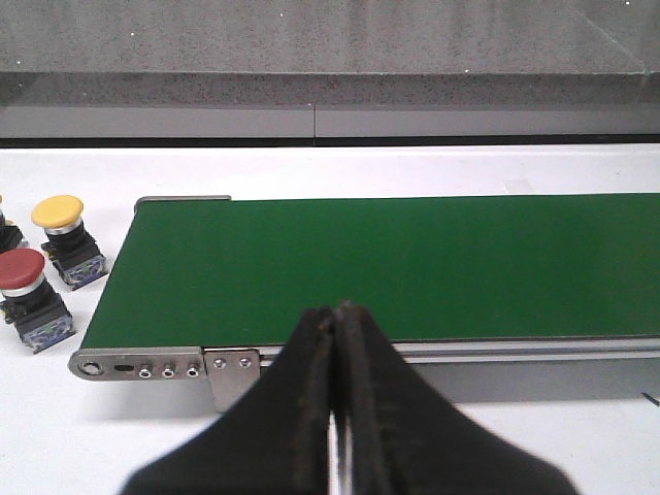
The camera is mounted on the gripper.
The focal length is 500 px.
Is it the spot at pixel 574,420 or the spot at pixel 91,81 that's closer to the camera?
Between the spot at pixel 574,420 and the spot at pixel 91,81, the one more in the foreground is the spot at pixel 574,420.

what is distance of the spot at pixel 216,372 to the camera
The distance from the camera to the spot at pixel 216,372 comes out to 32.2 cm.

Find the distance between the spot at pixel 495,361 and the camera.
Seen from the camera, the spot at pixel 495,361 lies at a depth of 33.1 cm.

